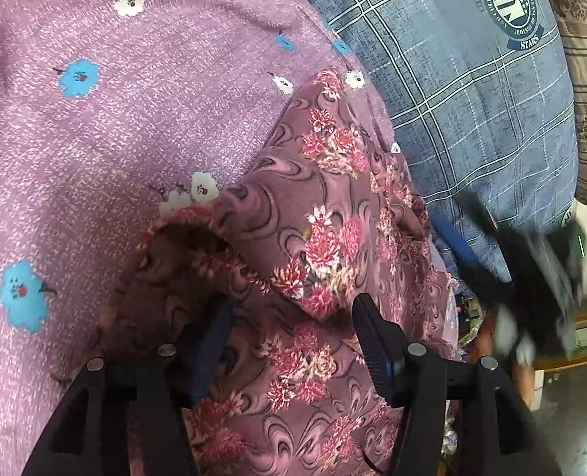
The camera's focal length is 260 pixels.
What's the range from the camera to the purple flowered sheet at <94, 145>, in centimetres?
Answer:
9.0
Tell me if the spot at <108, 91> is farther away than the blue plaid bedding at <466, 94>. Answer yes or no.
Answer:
no
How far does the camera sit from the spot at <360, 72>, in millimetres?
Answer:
273
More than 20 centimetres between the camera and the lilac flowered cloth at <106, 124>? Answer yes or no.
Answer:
no
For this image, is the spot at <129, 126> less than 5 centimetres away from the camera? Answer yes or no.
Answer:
no
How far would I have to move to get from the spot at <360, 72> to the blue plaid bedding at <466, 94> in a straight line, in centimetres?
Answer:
18.1
